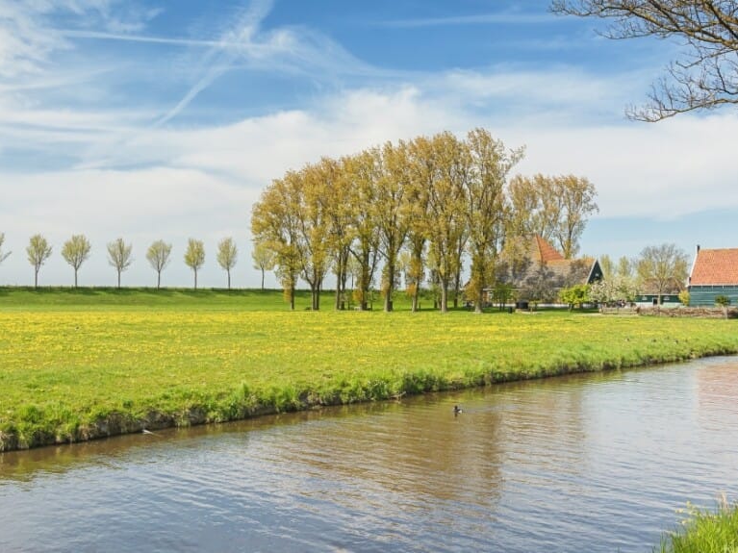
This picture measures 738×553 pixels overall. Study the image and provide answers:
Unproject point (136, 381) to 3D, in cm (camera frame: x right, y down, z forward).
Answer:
(-606, 273, 1889)

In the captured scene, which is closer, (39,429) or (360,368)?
(39,429)

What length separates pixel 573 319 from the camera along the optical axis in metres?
56.2

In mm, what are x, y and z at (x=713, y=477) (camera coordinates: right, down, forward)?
(5662, 3304, 11759)

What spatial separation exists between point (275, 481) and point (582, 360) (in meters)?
19.5

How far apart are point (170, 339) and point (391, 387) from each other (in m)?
15.1

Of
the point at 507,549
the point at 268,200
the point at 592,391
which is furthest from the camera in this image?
the point at 268,200

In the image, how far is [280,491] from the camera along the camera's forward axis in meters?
11.4

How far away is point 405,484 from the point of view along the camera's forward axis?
38.1 feet

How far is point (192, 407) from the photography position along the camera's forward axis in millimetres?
17063

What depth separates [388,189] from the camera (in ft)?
222

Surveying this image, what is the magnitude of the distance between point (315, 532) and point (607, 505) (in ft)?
13.8

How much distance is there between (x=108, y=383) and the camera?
18.5 meters

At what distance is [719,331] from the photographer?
43.2m

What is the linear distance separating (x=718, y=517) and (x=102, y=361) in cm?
1967

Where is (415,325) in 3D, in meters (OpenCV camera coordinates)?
(2.89, 3.06, 45.05)

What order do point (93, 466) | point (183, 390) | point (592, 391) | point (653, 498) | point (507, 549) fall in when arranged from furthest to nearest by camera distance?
1. point (592, 391)
2. point (183, 390)
3. point (93, 466)
4. point (653, 498)
5. point (507, 549)

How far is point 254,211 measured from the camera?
72093mm

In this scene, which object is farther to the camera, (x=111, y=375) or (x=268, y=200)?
(x=268, y=200)

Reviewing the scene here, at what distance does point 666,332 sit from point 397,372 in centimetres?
2580

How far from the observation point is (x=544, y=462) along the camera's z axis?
13.1m

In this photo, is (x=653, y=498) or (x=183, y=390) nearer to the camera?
(x=653, y=498)

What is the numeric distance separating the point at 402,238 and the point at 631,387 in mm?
47476
